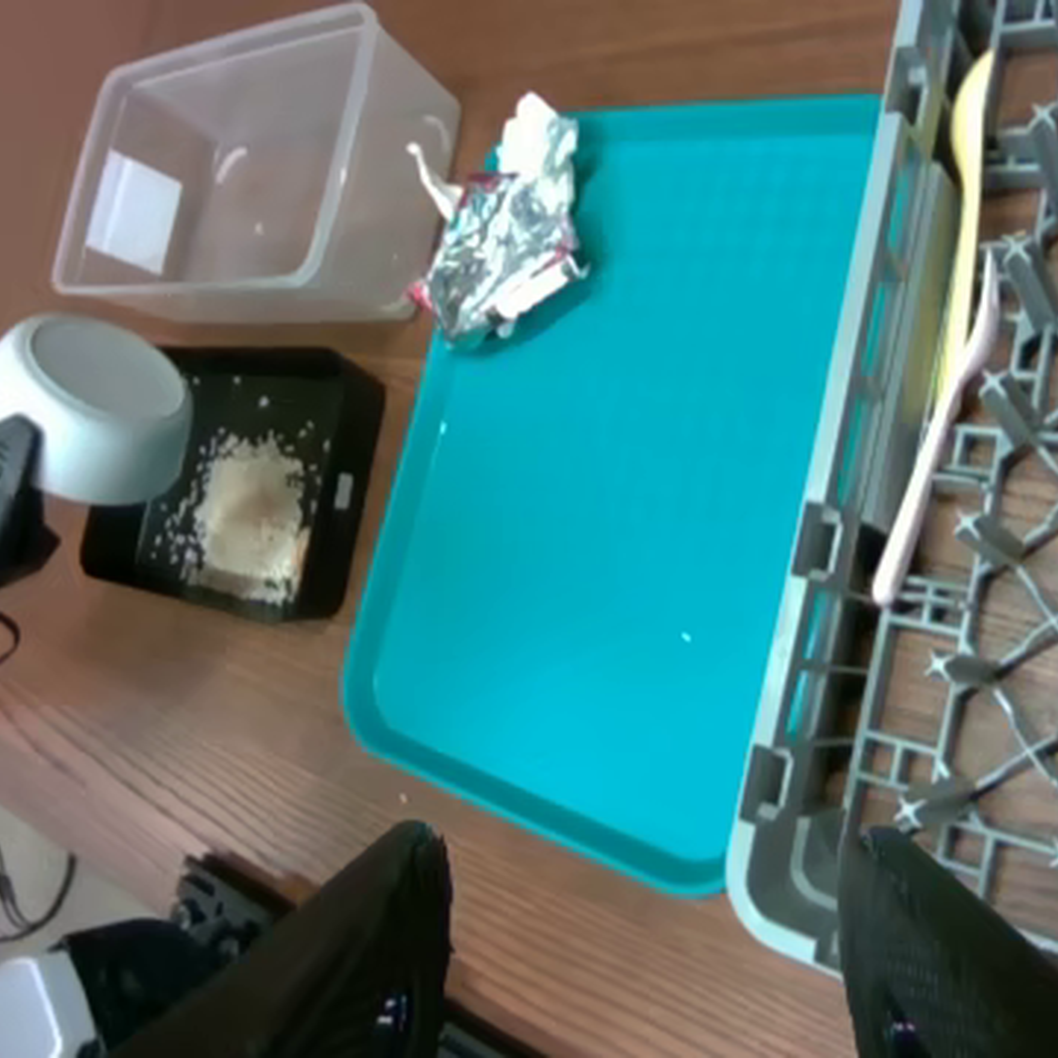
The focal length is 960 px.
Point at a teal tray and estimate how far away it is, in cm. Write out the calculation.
Pixel: (562, 645)
Endpoints: (524, 825), (674, 105)
Size in pixels = √((674 - 524)² + (825 - 105)²) = 735 px
Actual size ≈ 41.5 cm
Distance from the camera = focal length · actual size / size in pixels = 960 · 41.5 / 735 = 54.2 cm
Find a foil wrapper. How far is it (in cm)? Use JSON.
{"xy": [504, 265], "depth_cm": 55.7}
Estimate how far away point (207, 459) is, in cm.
74.5
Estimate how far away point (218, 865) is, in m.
0.657
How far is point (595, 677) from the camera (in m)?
0.523
